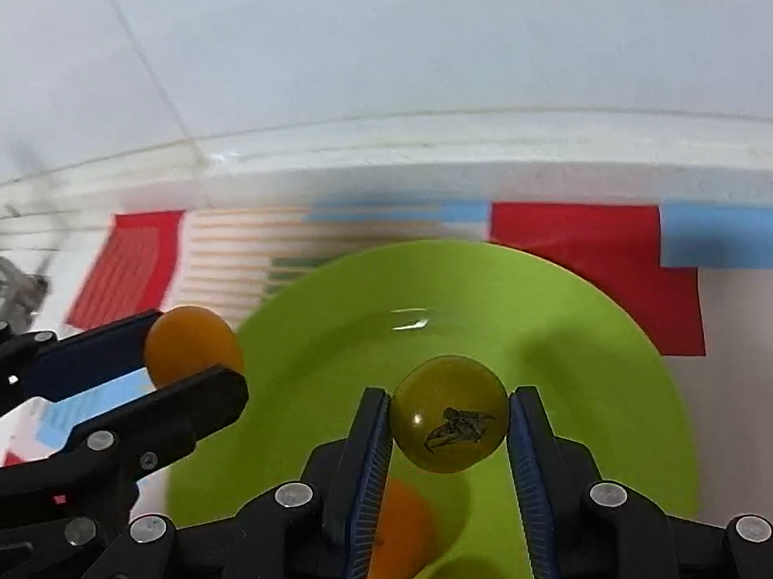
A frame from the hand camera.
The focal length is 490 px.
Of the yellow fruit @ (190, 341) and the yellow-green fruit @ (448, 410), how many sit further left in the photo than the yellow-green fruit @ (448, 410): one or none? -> One.
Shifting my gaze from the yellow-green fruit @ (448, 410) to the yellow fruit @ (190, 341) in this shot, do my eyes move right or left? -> Left.
